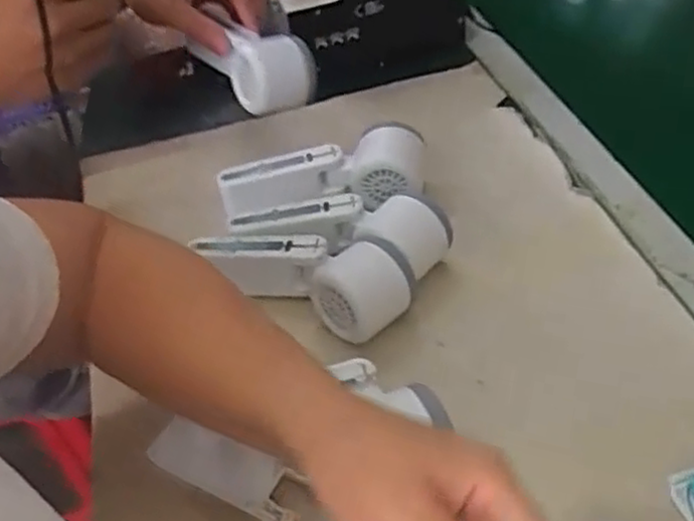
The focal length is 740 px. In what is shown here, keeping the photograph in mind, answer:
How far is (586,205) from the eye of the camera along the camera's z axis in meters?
0.588

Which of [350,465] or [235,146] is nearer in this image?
[350,465]

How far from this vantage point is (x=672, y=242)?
21.66 inches

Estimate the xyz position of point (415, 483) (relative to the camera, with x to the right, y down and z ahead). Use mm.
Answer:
(25, 79, 265)

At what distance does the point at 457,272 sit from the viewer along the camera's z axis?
56.6 centimetres

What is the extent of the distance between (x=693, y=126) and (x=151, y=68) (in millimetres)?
717

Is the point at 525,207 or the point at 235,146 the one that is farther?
the point at 235,146

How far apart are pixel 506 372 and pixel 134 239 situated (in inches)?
10.01

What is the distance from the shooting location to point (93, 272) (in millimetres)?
399

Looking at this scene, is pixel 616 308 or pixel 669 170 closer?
pixel 616 308

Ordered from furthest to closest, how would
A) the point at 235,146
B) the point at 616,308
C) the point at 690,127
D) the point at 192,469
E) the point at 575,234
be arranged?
the point at 690,127 → the point at 235,146 → the point at 575,234 → the point at 616,308 → the point at 192,469

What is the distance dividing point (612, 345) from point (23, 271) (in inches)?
14.26

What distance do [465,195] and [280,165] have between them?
15.7 cm

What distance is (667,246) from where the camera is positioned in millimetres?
549

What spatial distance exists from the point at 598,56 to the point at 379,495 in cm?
116.9

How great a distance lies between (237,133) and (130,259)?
341mm

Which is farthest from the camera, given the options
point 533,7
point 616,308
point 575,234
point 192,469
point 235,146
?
point 533,7

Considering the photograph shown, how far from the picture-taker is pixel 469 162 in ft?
2.131

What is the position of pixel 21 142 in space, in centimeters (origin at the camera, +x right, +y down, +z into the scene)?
(-25.7, -9.3, 58.7)

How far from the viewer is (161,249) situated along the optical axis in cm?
39.5

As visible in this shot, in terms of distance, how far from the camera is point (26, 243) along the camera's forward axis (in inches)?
13.68

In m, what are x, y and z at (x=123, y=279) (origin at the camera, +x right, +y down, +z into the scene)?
(-0.118, 0.010, 0.391)

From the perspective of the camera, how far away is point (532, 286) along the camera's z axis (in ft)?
1.773
